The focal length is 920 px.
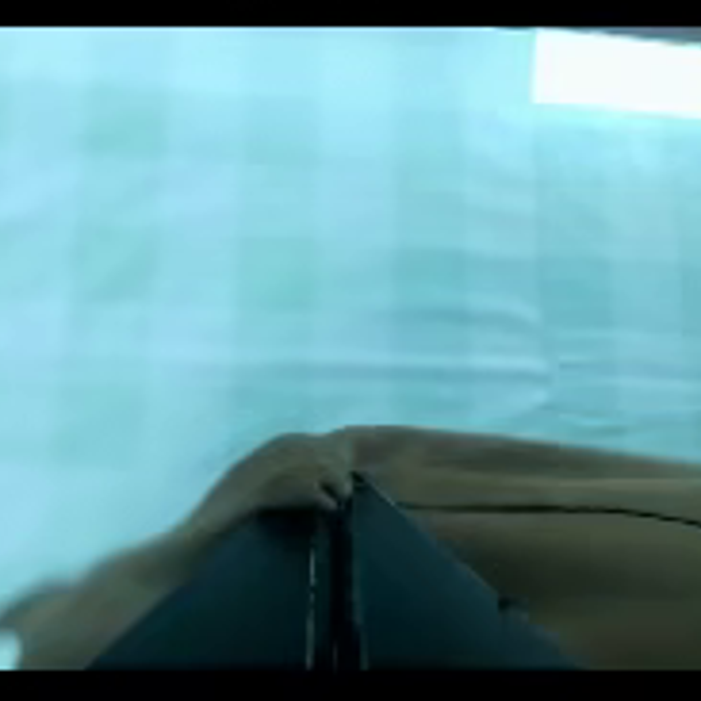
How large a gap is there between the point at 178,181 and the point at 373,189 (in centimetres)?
9.9

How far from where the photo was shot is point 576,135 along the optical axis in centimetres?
50.8

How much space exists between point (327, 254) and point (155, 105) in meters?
0.116

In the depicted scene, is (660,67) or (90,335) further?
(660,67)

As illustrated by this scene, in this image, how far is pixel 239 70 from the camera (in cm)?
48.2

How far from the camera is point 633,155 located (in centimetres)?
51.1

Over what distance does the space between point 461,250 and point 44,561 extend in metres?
0.250

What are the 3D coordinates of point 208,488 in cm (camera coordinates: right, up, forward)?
(-6.4, -6.3, 41.8)

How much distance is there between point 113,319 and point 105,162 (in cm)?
8.2

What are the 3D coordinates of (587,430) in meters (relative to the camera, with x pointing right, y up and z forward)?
(0.119, -0.040, 0.460)

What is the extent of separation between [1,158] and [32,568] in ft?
0.645

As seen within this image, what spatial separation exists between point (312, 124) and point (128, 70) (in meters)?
0.097

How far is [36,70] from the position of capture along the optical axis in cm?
46.1

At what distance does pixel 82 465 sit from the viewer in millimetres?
411

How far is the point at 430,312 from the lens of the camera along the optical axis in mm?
463

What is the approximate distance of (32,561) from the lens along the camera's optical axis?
393mm

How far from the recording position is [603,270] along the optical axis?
48.7 cm

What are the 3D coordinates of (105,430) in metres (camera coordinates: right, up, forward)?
(-0.111, -0.037, 0.417)

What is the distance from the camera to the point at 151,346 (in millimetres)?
432

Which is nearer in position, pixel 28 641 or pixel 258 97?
pixel 28 641
